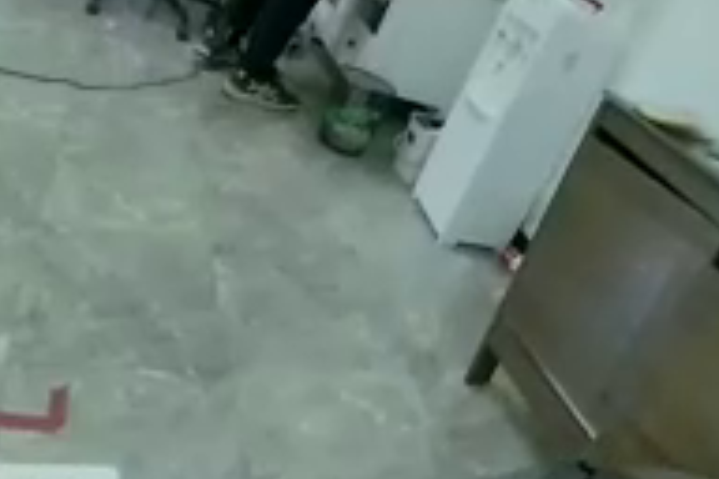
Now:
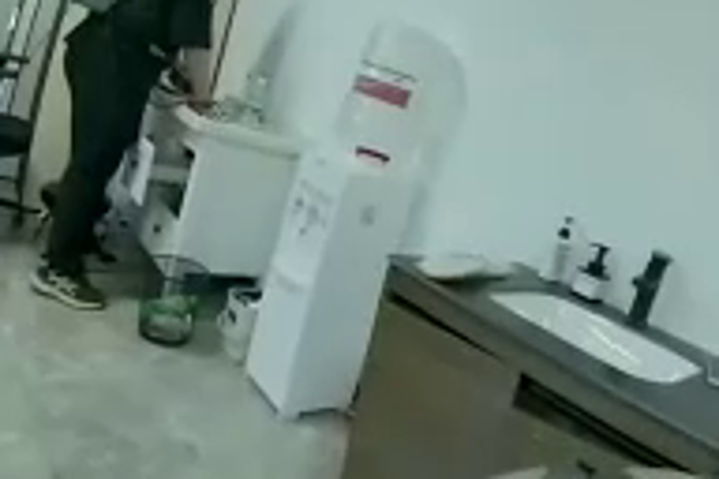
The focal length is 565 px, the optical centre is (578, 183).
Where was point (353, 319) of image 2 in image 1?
[535, 161]
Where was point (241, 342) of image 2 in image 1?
[415, 165]
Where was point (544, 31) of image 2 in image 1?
out of view
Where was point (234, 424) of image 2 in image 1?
[395, 238]
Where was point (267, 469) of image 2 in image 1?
[420, 286]
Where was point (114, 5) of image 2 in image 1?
out of view
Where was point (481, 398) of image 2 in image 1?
[677, 254]
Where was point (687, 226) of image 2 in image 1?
out of view
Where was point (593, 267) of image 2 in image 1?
out of view
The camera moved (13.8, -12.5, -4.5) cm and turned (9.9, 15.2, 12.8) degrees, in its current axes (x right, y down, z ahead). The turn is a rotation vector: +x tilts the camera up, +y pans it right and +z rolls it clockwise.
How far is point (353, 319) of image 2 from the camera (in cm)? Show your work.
In image 1: (535, 161)
Lens distortion: too large to triangulate
Depth by eye ≈ 176.7 cm
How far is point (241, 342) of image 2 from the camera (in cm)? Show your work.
In image 1: (415, 165)
Lens distortion: too large to triangulate
Depth by eye ≈ 187.1 cm
